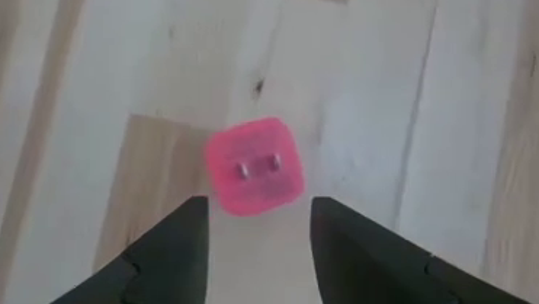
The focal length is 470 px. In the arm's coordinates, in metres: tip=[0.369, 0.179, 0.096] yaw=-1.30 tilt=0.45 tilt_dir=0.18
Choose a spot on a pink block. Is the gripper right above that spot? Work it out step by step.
Pink block: at (252, 153)
Where the gripper would land: (237, 198)
Error right in the picture ~ 0.005 m
Error up in the picture ~ 0.017 m
Picture right, in the arm's axes = (cos(yaw), sin(yaw)) = (cos(-1.30), sin(-1.30)) = (0.267, -0.964)
Picture up, in the arm's axes = (-sin(yaw), cos(yaw)) = (0.964, 0.267)
Move = error right * picture right + error up * picture up = 0.005 * (0.267, -0.964) + 0.017 * (0.964, 0.267) = (0.018, 0.000) m
New position = tip + move = (0.369, 0.179) + (0.018, 0.000) = (0.387, 0.179) m
Distance to move = sqrt(0.018**2 + 0.000**2) = 0.018 m
Lined up (within 0.02 m)? 0.018 < 0.02, so yes
